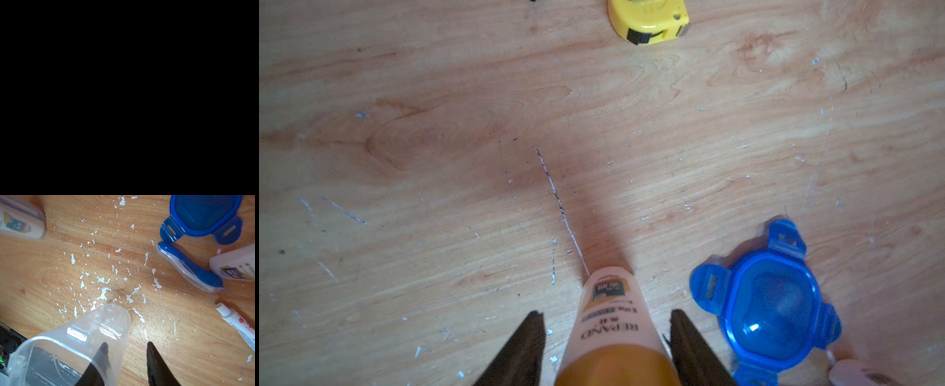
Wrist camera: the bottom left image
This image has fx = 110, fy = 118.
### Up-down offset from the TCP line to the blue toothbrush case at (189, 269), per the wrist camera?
Move 39 millimeters up.

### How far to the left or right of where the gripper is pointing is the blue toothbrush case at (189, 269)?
It's 86 millimeters to the right.

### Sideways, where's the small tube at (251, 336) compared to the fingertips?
157 millimeters to the right to line up with the small tube at (251, 336).

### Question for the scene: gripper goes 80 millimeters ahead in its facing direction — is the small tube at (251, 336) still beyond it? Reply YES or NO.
NO

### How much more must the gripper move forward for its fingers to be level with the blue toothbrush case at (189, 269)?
Roughly 86 millimeters.

